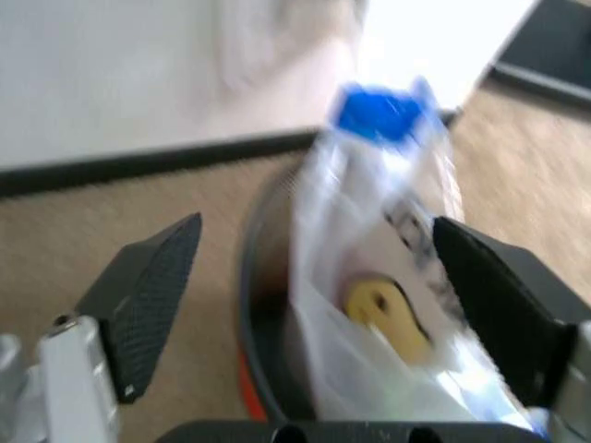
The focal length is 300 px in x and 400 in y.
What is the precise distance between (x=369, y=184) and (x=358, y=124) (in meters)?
0.066

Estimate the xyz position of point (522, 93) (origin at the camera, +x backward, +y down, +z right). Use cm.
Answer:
(-97.0, -31.4, 74.5)

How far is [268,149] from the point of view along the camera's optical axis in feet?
2.026

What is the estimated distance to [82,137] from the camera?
0.457 m

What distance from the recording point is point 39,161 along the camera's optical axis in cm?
46.1

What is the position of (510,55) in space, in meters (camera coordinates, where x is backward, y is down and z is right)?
(-0.888, -0.371, 0.646)

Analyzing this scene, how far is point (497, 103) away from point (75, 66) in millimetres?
1060

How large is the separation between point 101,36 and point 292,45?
0.804 feet

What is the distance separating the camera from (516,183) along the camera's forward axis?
79.8 centimetres

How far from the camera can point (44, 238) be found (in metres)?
0.472

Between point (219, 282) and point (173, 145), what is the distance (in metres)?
0.199

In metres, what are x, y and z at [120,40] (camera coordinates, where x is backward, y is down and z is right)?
(-0.377, -0.173, -0.217)

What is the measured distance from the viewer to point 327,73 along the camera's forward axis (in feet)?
1.746

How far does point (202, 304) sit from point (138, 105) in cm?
25.3

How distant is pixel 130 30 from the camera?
0.373m

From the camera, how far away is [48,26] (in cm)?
34.1

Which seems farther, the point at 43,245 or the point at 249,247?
the point at 43,245

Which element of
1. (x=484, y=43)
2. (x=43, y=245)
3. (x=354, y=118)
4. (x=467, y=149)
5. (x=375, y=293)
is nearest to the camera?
(x=354, y=118)

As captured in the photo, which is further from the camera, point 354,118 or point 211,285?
point 211,285

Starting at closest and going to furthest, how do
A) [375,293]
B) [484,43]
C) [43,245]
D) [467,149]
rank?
1. [375,293]
2. [43,245]
3. [484,43]
4. [467,149]

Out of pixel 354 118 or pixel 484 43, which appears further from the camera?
pixel 484 43

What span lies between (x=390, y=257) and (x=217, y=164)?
1.271 feet

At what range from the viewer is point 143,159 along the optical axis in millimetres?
522
